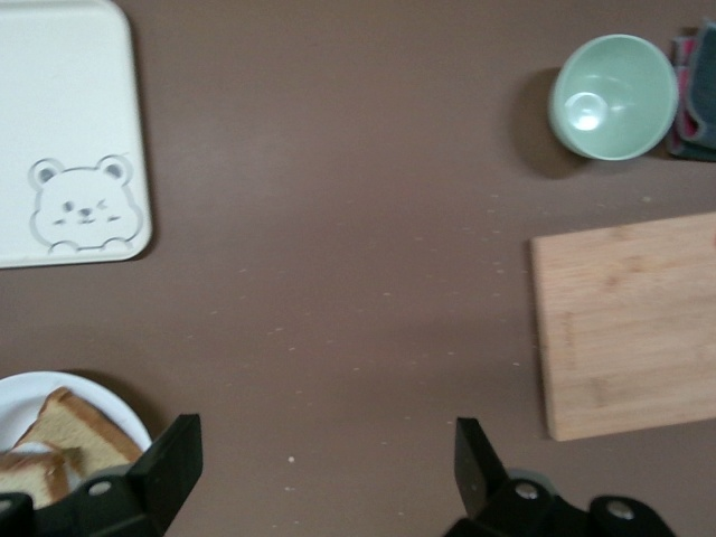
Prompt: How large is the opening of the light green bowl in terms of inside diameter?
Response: 11.1 cm

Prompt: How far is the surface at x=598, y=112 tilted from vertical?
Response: 84°

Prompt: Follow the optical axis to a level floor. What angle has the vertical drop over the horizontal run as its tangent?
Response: 85°

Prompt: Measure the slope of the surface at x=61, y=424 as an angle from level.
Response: 12°

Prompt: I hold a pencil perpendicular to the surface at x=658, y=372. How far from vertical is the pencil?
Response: 0°

